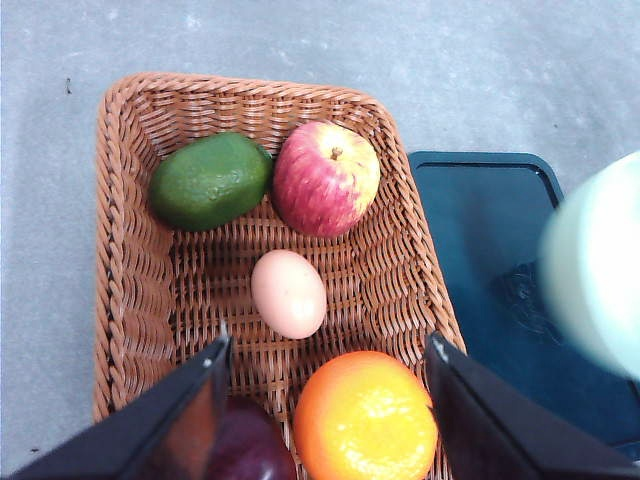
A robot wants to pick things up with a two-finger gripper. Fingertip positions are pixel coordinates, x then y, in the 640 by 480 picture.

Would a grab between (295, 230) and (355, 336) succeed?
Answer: No

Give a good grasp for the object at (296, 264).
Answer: [[223, 323], [334, 279]]

